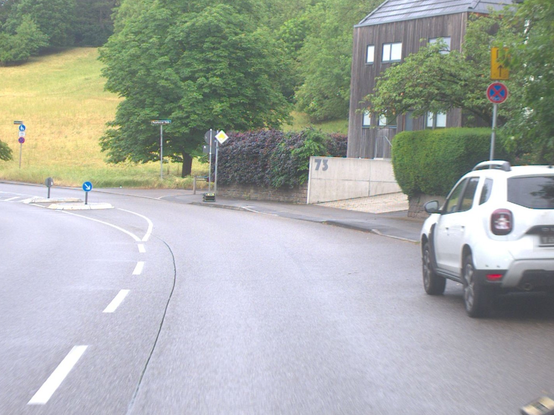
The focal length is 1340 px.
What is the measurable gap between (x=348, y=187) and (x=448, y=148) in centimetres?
1539

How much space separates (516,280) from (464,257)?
5.86ft

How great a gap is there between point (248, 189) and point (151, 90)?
21.7 meters

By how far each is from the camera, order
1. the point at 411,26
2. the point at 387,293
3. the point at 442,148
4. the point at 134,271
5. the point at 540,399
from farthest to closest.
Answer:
the point at 411,26 > the point at 442,148 > the point at 134,271 > the point at 387,293 > the point at 540,399

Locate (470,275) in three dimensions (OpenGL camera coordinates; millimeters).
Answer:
(2193, -770, -15290)

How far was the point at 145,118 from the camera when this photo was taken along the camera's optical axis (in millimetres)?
77053

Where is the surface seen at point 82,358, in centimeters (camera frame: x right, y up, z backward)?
(-158, -123, -1091)

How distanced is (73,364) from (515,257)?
517 cm

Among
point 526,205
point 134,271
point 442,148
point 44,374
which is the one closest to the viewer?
point 44,374

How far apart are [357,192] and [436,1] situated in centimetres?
1059

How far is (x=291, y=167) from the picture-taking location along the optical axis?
53317 mm

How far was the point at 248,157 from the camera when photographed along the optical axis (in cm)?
5878

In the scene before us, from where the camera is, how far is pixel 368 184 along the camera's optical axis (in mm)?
52075

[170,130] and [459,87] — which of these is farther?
[170,130]

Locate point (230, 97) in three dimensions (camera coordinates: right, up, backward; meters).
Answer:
(-2.72, 6.37, -77.72)

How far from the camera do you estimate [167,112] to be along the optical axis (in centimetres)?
7682

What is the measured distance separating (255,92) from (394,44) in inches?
798

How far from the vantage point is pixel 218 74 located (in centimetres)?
7764

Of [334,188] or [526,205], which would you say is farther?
[334,188]

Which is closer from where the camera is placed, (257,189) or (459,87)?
(459,87)

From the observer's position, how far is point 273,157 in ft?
182

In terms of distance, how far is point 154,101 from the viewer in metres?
77.8

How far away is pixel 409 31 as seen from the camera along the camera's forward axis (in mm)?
57803
